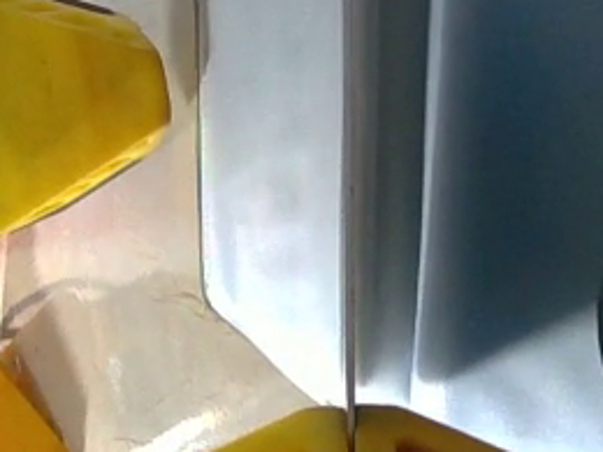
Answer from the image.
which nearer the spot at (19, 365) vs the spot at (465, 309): spot at (465, 309)
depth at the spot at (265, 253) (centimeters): 16.3
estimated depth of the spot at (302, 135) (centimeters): 14.8
